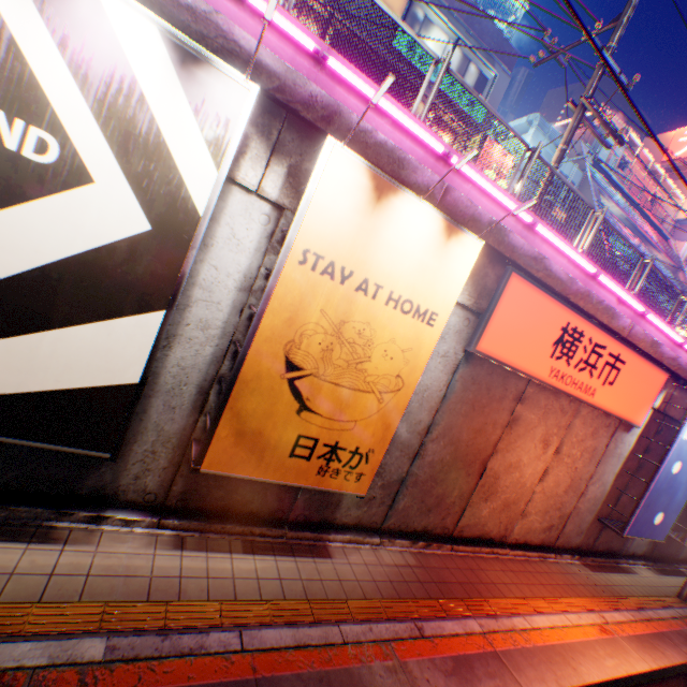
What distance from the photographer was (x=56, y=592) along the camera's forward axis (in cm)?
365

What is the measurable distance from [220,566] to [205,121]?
551 cm

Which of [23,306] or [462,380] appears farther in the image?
[462,380]

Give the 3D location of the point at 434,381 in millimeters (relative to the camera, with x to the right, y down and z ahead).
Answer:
(1679, 705, 6359)

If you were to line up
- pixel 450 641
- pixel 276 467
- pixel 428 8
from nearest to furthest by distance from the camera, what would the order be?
pixel 276 467, pixel 450 641, pixel 428 8

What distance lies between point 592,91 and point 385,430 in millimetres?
8743

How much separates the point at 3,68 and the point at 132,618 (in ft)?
17.5

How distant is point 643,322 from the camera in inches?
350

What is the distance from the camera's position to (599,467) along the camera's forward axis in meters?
9.32

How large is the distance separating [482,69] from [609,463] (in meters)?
18.5

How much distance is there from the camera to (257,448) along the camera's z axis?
15.1 ft

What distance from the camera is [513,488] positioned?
26.7ft

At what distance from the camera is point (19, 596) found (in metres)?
3.48

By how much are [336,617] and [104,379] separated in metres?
4.35

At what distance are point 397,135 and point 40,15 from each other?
4120 mm

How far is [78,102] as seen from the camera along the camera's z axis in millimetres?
3072

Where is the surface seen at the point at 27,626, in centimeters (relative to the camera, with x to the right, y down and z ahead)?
(-301, 269, 327)

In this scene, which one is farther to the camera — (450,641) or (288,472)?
(450,641)

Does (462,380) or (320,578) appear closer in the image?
(320,578)

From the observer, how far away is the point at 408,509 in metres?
6.96

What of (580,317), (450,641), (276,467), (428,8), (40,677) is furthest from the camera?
(428,8)

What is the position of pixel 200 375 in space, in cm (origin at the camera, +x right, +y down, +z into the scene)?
(-198, 44, 475)

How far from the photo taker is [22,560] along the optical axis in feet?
12.5
